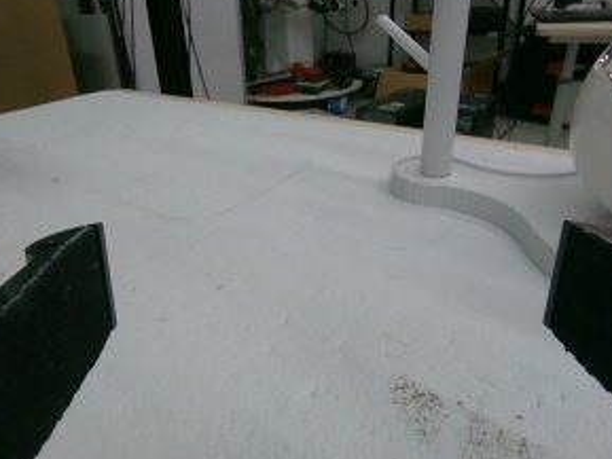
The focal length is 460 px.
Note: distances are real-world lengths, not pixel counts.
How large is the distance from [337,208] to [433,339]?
126 millimetres

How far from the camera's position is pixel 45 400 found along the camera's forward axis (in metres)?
0.066

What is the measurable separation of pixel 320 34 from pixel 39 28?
2.127 metres

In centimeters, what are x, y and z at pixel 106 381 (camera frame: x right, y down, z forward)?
(-7.6, 5.8, 17.2)

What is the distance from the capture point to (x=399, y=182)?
31.0 cm

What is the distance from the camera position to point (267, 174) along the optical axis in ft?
1.160

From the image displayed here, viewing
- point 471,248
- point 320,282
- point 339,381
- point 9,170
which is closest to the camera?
point 339,381

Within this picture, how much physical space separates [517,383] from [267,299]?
106mm

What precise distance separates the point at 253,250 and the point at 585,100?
0.605ft

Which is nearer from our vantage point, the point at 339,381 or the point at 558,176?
the point at 339,381

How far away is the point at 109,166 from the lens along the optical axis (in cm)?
38.9

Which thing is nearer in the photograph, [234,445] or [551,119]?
[234,445]

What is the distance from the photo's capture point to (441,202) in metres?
0.295

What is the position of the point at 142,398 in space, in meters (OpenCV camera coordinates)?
(-0.060, 0.062, 0.165)

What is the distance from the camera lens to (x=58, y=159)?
0.411 m

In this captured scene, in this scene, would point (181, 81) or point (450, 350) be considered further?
point (181, 81)

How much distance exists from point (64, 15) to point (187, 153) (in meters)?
2.026

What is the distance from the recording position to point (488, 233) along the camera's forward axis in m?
0.258

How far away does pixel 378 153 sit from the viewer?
381 mm

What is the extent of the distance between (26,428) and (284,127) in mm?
418

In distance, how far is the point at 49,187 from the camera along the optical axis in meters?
0.352

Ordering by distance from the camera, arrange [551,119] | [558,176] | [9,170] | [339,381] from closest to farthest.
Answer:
[339,381], [558,176], [9,170], [551,119]

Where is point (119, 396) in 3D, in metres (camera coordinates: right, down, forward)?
(-0.069, 0.062, 0.166)
